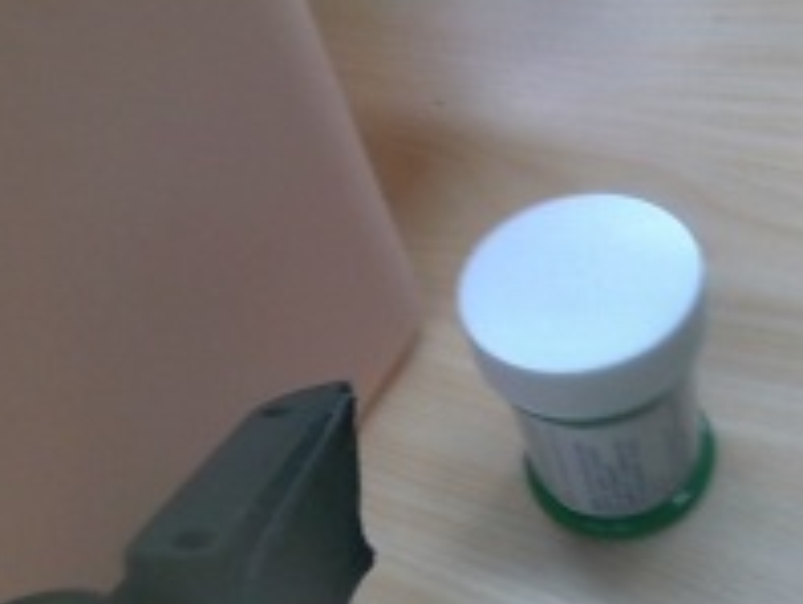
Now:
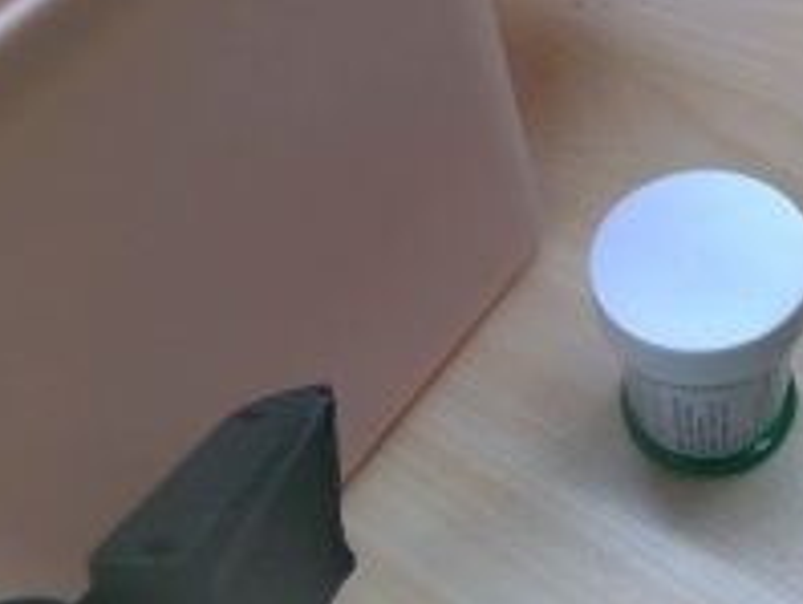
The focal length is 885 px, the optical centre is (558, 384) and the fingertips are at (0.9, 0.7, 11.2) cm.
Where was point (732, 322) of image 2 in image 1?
[621, 334]
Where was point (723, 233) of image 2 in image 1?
[599, 249]
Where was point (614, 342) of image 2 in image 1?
[497, 381]
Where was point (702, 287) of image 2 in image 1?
[583, 306]
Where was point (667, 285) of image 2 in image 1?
[545, 311]
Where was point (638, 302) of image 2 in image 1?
[517, 331]
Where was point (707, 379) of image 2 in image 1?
[606, 406]
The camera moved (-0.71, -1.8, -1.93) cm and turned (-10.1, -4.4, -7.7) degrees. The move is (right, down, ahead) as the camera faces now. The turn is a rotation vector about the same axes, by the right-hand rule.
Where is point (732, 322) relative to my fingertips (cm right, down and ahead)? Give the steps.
Match in image 1: (621, 334)
Lens distortion: small
With the camera's turn undone = (621, 334) rotated by (10.1, 4.4, 7.7) degrees = (709, 187)
Shift in y = 187 - 322 = -135 px
Pixels from centre = 187 - 384 = -197 px
Depth = (focal length · move down - pixels from centre · move ahead) / shift = (885 · (-1.8) - (-197) · (-1.93)) / (-135) = (-1593 - 380.21) / (-135) = -1973.21 / (-135) = 14.6 cm
Right of the camera = (x - centre x) · depth / focal length = (732 - 558) · 14.6 / 885 = 2.9 cm
Down from the camera = (y - centre y) · depth / focal length = (322 - 384) · 14.6 / 885 = -1.0 cm
Offset = (right, down, depth) - fingertips = (2.9, -1.0, 14.6) - (0.9, 0.7, 11.2) = (2.0, -1.7, 3.4) cm
Is that point where the fingertips would close? no
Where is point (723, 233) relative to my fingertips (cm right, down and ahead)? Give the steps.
Match in image 1: (599, 249)
Lens distortion: small
With the camera's turn undone = (599, 249) rotated by (10.1, 4.4, 7.7) degrees = (700, 94)
Shift in y = 94 - 233 = -139 px
Pixels from centre = 94 - 384 = -290 px
Depth = (focal length · move down - pixels from centre · move ahead) / shift = (885 · (-1.8) - (-290) · (-1.93)) / (-139) = (-1593 - 559.7) / (-139) = -2152.7 / (-139) = 15.5 cm
Right of the camera = (x - centre x) · depth / focal length = (723 - 558) · 15.5 / 885 = 2.9 cm
Down from the camera = (y - centre y) · depth / focal length = (233 - 384) · 15.5 / 885 = -2.6 cm
Offset = (right, down, depth) - fingertips = (2.9, -2.6, 15.5) - (0.9, 0.7, 11.2) = (2.0, -3.3, 4.3) cm
Is that point where the fingertips would close? no
